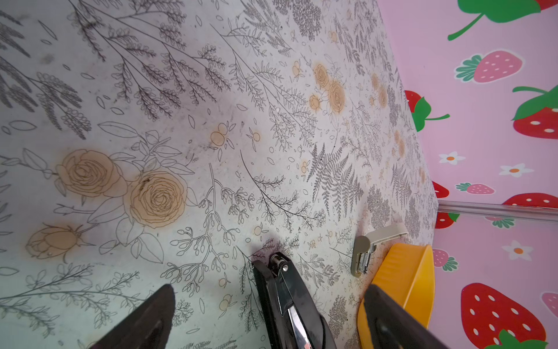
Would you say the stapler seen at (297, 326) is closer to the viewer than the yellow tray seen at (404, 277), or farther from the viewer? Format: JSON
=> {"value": "closer"}
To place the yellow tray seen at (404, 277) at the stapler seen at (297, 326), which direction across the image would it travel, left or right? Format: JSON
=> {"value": "left"}
